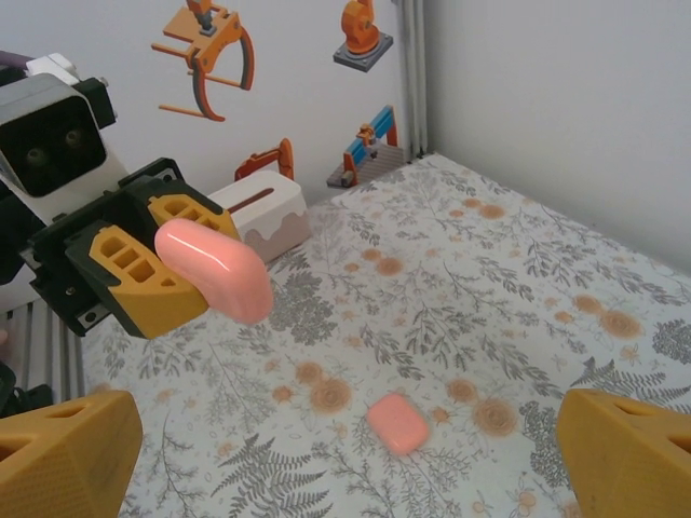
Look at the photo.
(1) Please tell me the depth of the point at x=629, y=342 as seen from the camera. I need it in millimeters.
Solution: 464
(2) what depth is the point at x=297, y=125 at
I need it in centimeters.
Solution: 77.8
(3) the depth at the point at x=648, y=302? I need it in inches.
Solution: 19.7
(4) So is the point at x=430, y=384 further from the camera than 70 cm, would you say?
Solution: nope
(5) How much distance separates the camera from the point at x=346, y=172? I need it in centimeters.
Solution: 88.6
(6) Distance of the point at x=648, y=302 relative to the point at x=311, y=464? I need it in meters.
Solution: 0.429
